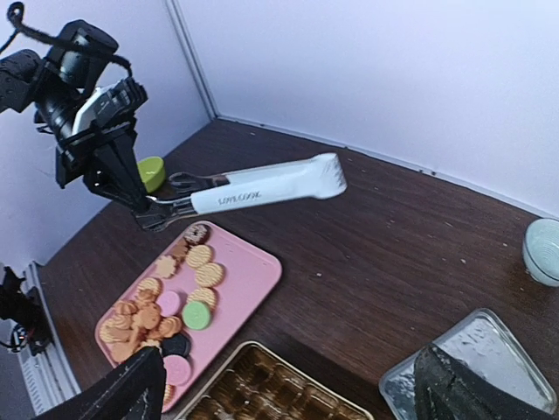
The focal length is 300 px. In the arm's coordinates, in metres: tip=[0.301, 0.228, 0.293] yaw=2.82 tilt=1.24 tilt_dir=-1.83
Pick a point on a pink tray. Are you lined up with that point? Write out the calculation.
Pink tray: at (253, 271)
Spot straight below the gripper: below the picture
Error right in the picture ≈ -0.109 m
Error up in the picture ≈ 0.239 m
Picture right, in the arm's axes = (cos(yaw), sin(yaw)) = (cos(2.82), sin(2.82)) = (-0.949, 0.316)
Picture up, in the arm's axes = (-sin(yaw), cos(yaw)) = (-0.316, -0.949)
Move = error right × picture right + error up × picture up = -0.109 × (-0.949, 0.316) + 0.239 × (-0.316, -0.949) = (0.028, -0.261) m
Goal = tip + move = (0.301, 0.228) + (0.028, -0.261) = (0.329, -0.033) m
Distance to move = √(0.028² + (-0.261)²) = 0.262 m
Lined up (within 0.02 m)? 0.262 ≥ 0.02, so no
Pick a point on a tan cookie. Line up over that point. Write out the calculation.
Tan cookie: at (201, 254)
Spot straight below the gripper: below the picture
Error right in the picture ≈ -0.204 m
Error up in the picture ≈ 0.279 m
Picture right, in the arm's axes = (cos(yaw), sin(yaw)) = (cos(2.82), sin(2.82)) = (-0.949, 0.316)
Picture up, in the arm's axes = (-sin(yaw), cos(yaw)) = (-0.316, -0.949)
Move = error right × picture right + error up × picture up = -0.204 × (-0.949, 0.316) + 0.279 × (-0.316, -0.949) = (0.105, -0.329) m
Goal = tip + move = (0.301, 0.228) + (0.105, -0.329) = (0.406, -0.101) m
Distance to move = √(0.105² + (-0.329)²) = 0.345 m
Lined up before moving (within 0.02 m)? 0.345 ≥ 0.02, so no
